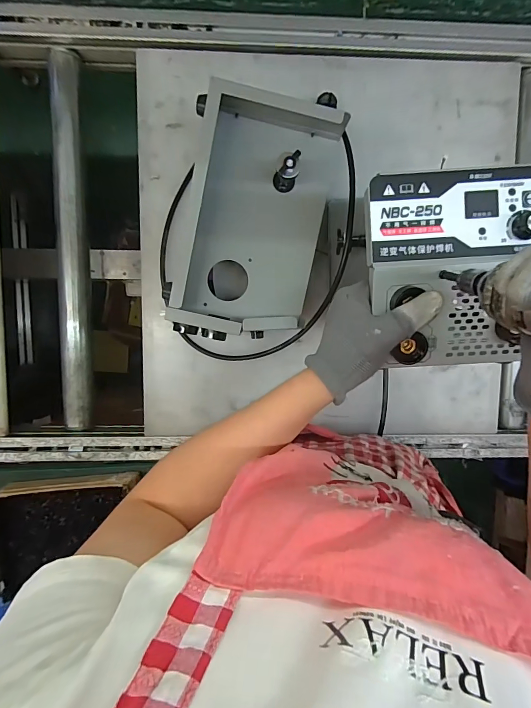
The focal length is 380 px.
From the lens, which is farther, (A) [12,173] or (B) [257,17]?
(A) [12,173]

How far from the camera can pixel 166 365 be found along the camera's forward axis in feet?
1.94

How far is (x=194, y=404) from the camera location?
1.972ft

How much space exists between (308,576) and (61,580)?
5.80 inches

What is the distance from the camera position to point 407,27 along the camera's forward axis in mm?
569

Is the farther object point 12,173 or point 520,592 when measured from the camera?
point 12,173

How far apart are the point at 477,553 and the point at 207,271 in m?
0.41

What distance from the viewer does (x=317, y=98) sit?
55.2 centimetres

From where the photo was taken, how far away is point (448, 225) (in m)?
0.32

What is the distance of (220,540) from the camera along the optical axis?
21.9 cm

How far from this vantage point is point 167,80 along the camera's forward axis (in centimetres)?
56.2

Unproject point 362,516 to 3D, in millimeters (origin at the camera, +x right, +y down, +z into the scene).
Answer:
(65, 109, 253)

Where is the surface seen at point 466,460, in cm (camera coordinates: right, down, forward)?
(34.0, 18.0, 63.7)

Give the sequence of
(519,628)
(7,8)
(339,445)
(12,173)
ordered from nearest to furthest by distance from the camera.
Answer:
1. (519,628)
2. (339,445)
3. (7,8)
4. (12,173)

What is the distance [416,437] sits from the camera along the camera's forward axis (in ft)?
2.08

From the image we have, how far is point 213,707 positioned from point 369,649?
73 millimetres

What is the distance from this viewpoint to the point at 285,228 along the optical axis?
1.663 ft

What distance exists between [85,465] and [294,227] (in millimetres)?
489

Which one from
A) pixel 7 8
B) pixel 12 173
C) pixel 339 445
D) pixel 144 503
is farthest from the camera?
pixel 12 173

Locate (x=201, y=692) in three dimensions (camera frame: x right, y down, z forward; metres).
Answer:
(-0.027, 0.142, 0.158)

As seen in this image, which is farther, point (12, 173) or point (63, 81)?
point (12, 173)

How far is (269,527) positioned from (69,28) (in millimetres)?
731

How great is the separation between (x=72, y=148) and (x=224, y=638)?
669 mm
